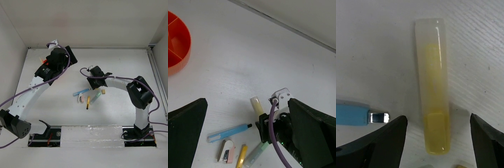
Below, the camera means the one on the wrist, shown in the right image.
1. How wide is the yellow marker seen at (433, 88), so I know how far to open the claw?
25 millimetres
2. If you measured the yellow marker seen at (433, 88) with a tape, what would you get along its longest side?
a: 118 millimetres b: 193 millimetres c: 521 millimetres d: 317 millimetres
a
